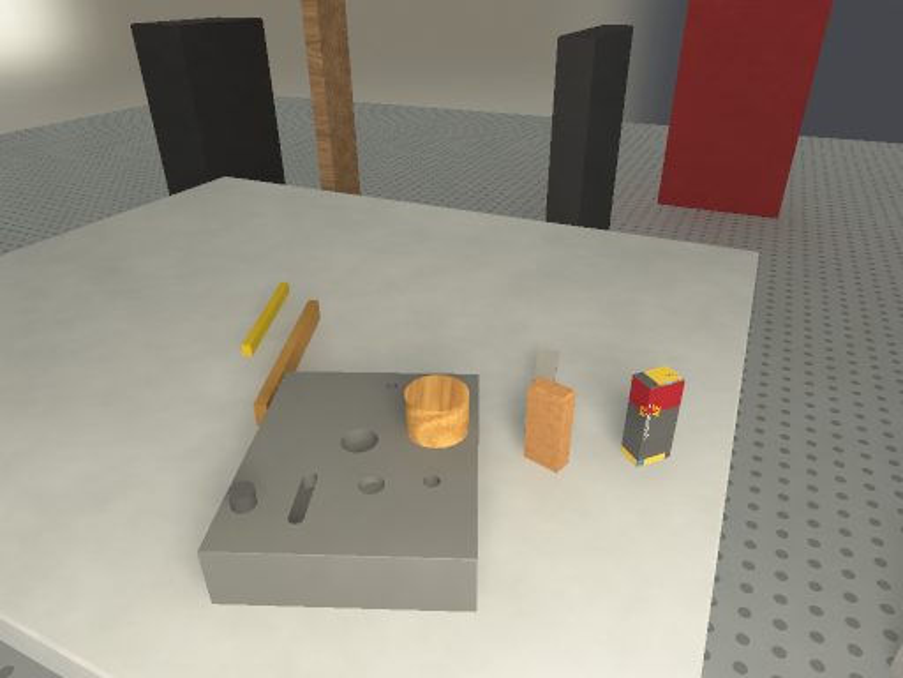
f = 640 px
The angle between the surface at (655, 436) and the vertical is 0 deg.
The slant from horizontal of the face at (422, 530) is 0 deg.
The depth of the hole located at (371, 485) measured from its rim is 0.004m.
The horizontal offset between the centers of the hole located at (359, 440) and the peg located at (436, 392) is 0.049m.
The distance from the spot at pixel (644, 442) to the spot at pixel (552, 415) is 0.065m.
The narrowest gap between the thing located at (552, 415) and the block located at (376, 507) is 0.031m.
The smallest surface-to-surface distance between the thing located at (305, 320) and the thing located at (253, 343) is 0.034m.
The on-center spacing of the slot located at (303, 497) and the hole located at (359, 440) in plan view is 0.054m.
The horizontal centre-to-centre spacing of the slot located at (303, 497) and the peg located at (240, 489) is 0.031m.
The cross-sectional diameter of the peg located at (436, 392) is 0.039m.
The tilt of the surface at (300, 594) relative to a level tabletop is 90 deg.
